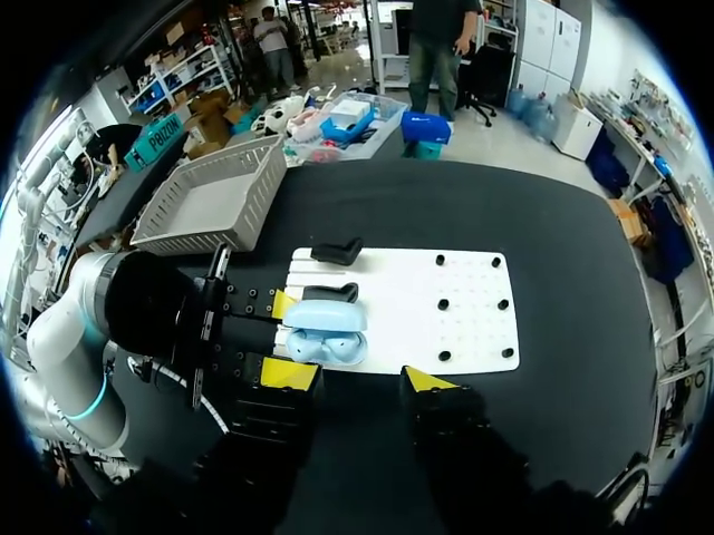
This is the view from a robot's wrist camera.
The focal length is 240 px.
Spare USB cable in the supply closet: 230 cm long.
**Estimate, in the real 3D scene, the distance from the surface at <259, 140> to the surface at <498, 196>. I need it in mm.**
471 mm

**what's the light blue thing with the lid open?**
an earbud case

**Kindly provide the distance between the white stand board at <469, 284> and the black stand at <337, 251>. I need it in mm.**
170 mm

**Which is at less depth: the black stand at <337, 251> or the surface at <340, 165>?**
the black stand at <337, 251>

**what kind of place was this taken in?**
a cluttered lab or workshop

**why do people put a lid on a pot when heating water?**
A lid traps heat and steam, so the water boils sooner.

**Which is closer to where the photo was taken from, the surface at <259, 140> or the surface at <538, 297>?**
the surface at <538, 297>

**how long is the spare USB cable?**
The spare USB cable is 230 cm long.

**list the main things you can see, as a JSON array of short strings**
["white board with black pegs", "light blue case", "robot arm", "yellow-tipped gripper fingers", "grey plastic crate", "clear bin of assorted items", "people standing", "office chair", "shelves"]

